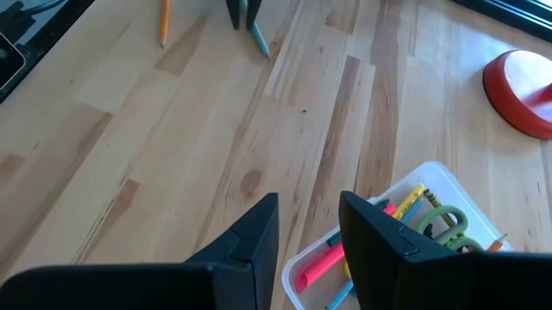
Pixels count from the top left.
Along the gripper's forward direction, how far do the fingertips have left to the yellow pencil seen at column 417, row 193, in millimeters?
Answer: 178mm
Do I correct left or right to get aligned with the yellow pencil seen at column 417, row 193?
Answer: right
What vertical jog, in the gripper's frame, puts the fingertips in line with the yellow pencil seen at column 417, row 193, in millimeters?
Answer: 91mm down
